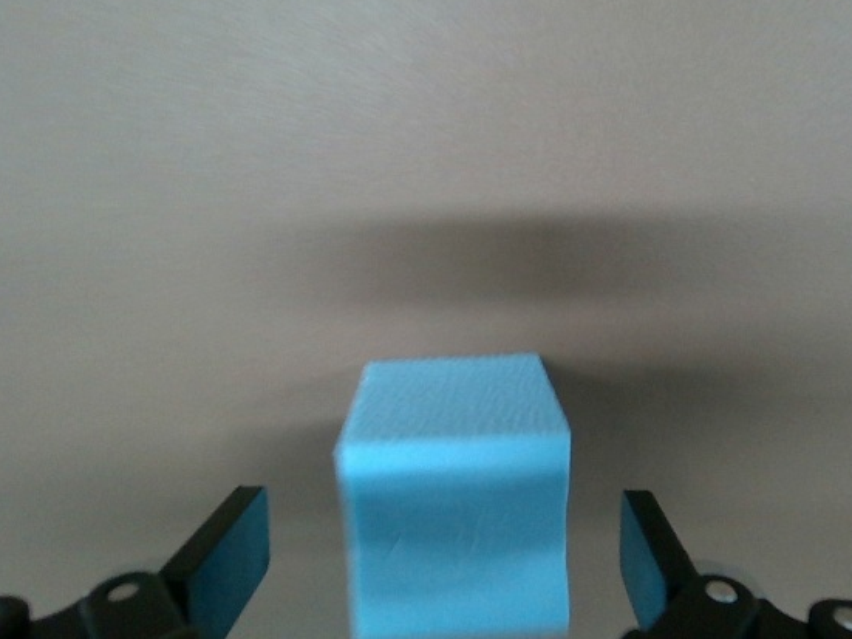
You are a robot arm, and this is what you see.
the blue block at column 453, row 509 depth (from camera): 14.2 centimetres.
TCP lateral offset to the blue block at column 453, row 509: Right: 0.3 centimetres.
